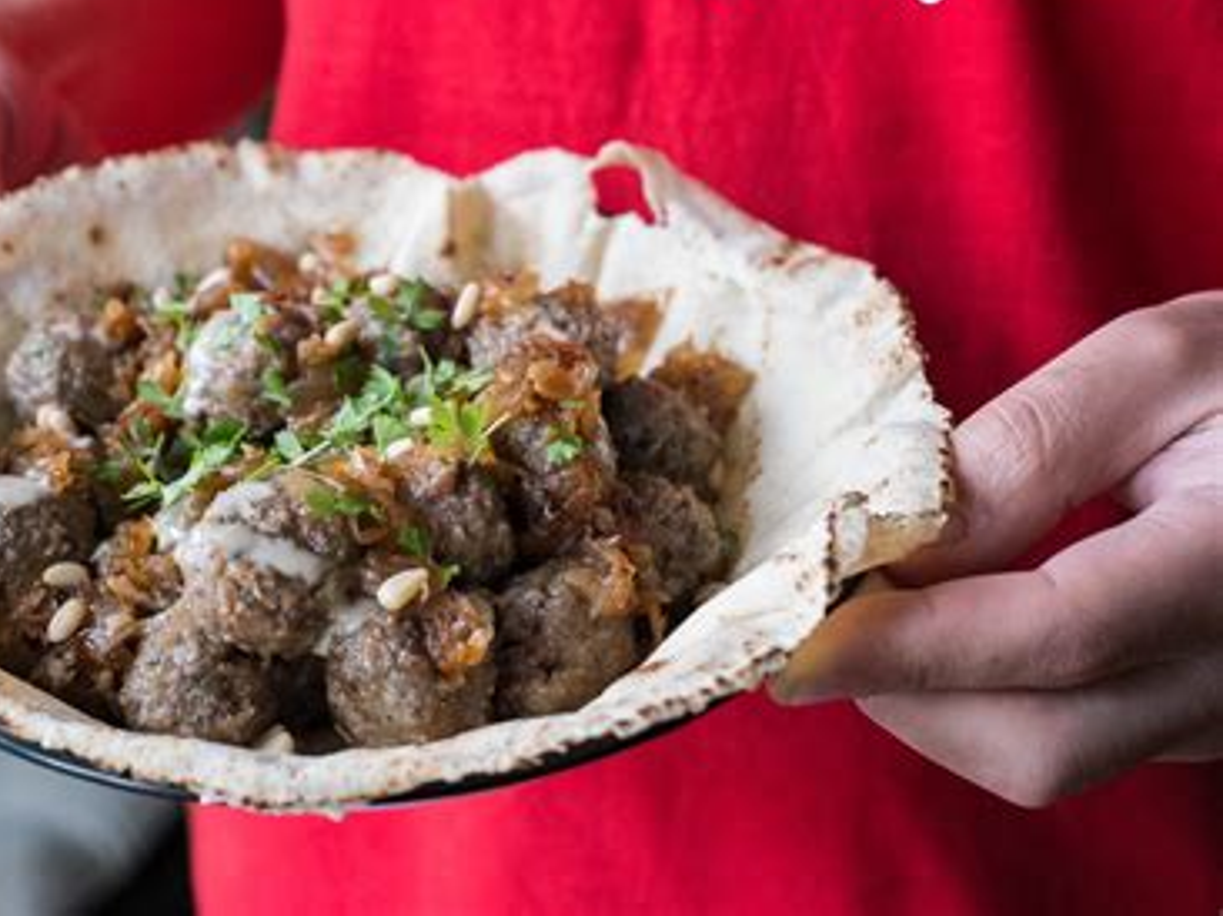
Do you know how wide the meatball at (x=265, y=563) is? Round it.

4 centimetres wide.

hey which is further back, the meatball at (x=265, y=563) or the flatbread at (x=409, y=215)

The flatbread is the farther one.

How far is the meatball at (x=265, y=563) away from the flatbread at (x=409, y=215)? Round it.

That's roughly 14 centimetres.

